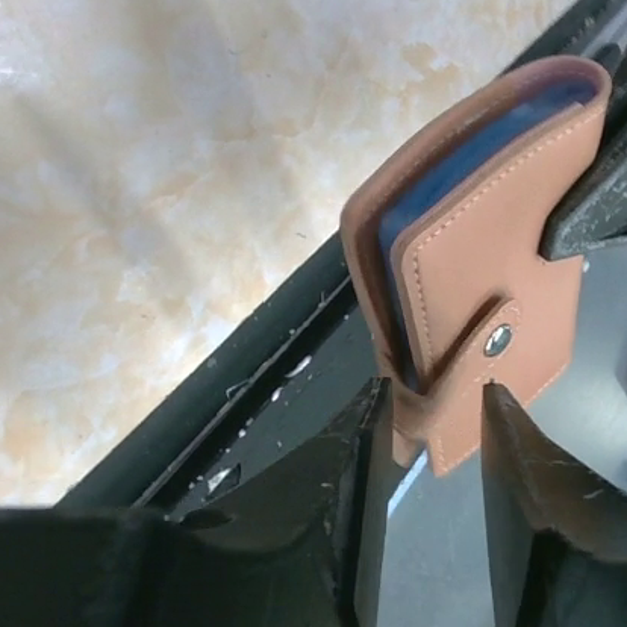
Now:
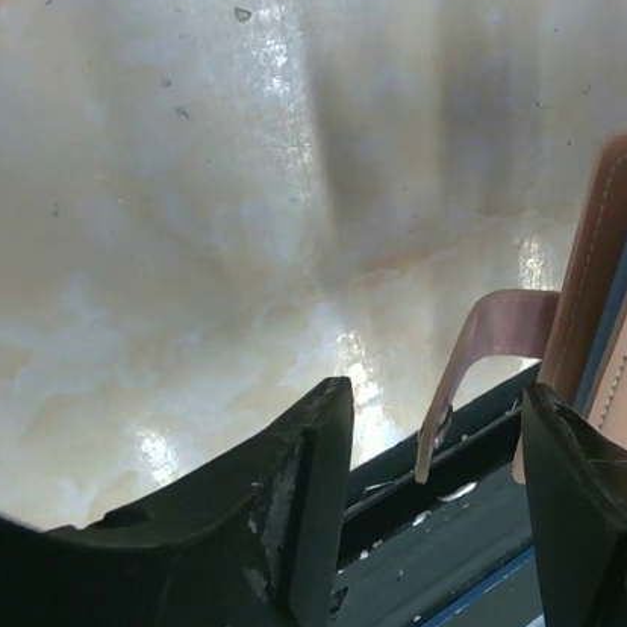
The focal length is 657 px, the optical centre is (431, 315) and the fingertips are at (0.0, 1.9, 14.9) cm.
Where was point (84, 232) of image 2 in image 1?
out of view
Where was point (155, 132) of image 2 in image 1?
out of view
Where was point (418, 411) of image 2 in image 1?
[235, 302]
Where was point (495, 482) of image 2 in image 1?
[327, 353]
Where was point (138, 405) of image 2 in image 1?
[13, 334]
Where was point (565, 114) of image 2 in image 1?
[256, 54]
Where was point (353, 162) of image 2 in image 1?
[108, 120]
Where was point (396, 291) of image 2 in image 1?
[180, 211]
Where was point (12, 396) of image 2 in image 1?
out of view
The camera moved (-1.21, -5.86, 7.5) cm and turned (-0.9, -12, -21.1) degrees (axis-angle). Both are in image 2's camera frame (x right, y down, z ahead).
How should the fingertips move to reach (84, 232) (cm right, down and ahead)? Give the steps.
Match in image 1: out of view, so can't triangulate
Estimated depth ≈ 13.0 cm
Right of the camera = (x − centre x) × depth / focal length = (84 − 431) × 13.0 / 657 = -6.9 cm
Down from the camera = (y − centre y) × depth / focal length = (232 − 315) × 13.0 / 657 = -1.6 cm
From the fingertips = (right, down, depth) − fingertips = (-6.9, -1.6, 13.0) − (0.0, 1.9, 14.9) = (-6.9, -3.5, -1.9) cm
Would the fingertips close on that exact spot? no
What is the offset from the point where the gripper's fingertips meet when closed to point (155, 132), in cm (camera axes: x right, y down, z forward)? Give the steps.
Match in image 1: out of view, so can't triangulate
Estimated depth ≈ 13.0 cm
Right of the camera = (x − centre x) × depth / focal length = (155 − 431) × 13.0 / 657 = -5.5 cm
Down from the camera = (y − centre y) × depth / focal length = (132 − 315) × 13.0 / 657 = -3.6 cm
From the fingertips = (right, down, depth) − fingertips = (-5.5, -3.6, 13.0) − (0.0, 1.9, 14.9) = (-5.5, -5.5, -1.9) cm
Would the fingertips close on that exact spot? no
